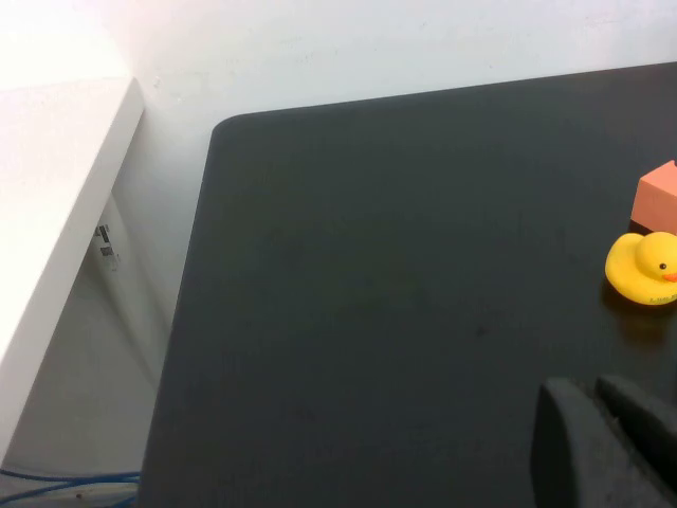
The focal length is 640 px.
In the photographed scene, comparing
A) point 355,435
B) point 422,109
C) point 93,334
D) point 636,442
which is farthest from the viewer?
point 93,334

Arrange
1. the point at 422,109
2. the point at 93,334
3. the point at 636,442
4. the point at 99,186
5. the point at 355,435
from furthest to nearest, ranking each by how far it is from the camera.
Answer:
the point at 93,334 > the point at 422,109 > the point at 99,186 > the point at 355,435 > the point at 636,442

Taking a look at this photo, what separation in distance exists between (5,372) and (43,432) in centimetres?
77.8

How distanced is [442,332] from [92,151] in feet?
1.159

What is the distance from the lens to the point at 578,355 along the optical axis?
0.404 m

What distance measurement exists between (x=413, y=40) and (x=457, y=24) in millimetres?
48

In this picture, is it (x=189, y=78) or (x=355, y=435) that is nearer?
(x=355, y=435)

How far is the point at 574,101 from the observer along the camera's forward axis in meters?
0.670

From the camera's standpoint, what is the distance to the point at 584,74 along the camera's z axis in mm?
715

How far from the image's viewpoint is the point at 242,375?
0.416 m

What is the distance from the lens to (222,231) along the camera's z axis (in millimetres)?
548

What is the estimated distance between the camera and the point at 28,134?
61.3cm

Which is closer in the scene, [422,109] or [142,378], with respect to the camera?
[422,109]

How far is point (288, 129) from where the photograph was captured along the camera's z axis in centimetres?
68.5

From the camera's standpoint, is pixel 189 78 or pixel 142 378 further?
pixel 142 378

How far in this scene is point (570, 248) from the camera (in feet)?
1.591

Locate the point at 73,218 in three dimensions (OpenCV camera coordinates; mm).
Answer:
(-207, -32, 502)

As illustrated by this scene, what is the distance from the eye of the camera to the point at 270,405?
39.5cm

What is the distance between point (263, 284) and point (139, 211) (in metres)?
0.386

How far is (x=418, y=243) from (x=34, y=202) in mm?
306

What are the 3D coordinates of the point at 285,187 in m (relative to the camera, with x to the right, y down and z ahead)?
(-0.051, -0.067, 0.594)

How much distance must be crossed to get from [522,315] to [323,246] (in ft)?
0.546

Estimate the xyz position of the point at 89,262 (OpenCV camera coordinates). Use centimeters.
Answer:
(-30.6, 0.3, 78.9)
